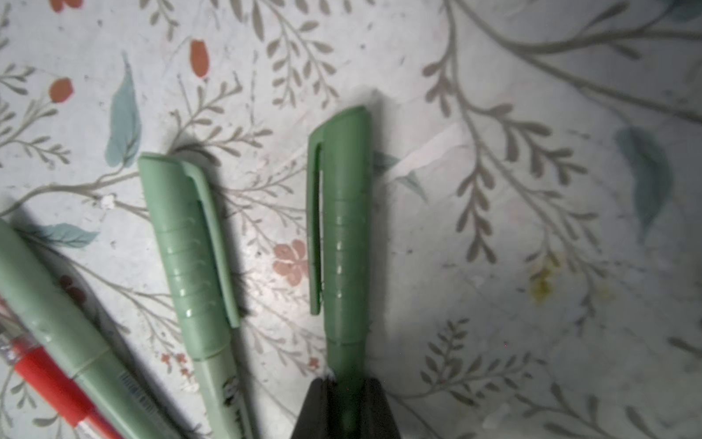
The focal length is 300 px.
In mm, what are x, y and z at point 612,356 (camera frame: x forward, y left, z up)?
(82, -74, -36)

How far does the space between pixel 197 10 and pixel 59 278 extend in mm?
100

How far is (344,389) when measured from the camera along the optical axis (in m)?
0.086

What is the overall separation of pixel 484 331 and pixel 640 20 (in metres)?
0.081

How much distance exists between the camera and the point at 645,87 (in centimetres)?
7.3

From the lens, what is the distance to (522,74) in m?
0.076

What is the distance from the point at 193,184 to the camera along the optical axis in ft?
0.288

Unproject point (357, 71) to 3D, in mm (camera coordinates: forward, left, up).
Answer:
(81, -2, 37)

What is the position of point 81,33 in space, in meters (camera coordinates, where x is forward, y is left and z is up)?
(0.091, 0.082, 0.053)

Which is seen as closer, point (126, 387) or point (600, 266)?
point (600, 266)

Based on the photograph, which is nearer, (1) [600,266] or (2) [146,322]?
(1) [600,266]

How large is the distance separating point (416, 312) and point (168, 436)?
95 mm

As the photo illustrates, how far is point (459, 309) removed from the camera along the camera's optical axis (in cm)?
8.6

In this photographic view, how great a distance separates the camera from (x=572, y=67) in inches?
2.92

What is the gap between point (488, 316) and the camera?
86 mm

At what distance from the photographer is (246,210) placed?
3.60 inches

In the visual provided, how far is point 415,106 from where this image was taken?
8.1cm

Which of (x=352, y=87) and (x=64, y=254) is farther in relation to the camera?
(x=64, y=254)

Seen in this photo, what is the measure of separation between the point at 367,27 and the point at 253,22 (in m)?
0.032

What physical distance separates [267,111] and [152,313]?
77mm

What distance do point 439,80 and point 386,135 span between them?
19 millimetres
